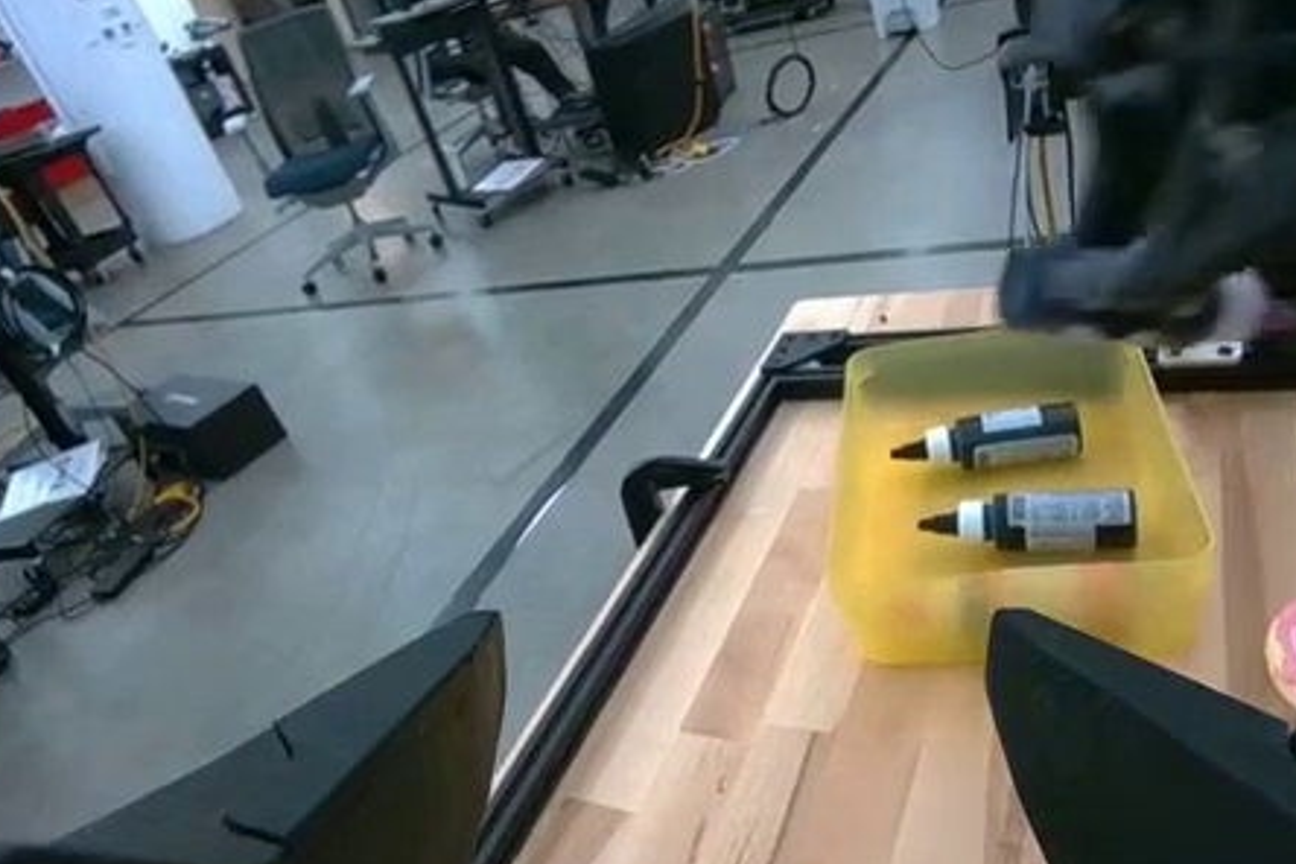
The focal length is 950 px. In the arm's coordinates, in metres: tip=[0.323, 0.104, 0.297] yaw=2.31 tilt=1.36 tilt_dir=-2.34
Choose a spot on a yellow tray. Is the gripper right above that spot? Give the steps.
Yellow tray: pixel (920, 585)
Going straight down, the gripper lands: below the image
Offset right in the image ≈ 0.049 m
Offset up in the image ≈ 0.295 m
Image right, in the arm's axes = (cos(yaw), sin(yaw)) = (cos(2.31), sin(2.31)) = (-0.674, 0.739)
Image up, in the arm's axes = (-sin(yaw), cos(yaw)) = (-0.739, -0.674)
Move = offset right × image right + offset up × image up = 0.049 × (-0.674, 0.739) + 0.295 × (-0.739, -0.674) = (-0.251, -0.163) m
New position = tip + move = (0.323, 0.104) + (-0.251, -0.163) = (0.072, -0.059) m
Distance to move = √((-0.251)² + (-0.163)²) = 0.299 m
Lined up (within 0.02 m)? 0.299 ≥ 0.02, so no
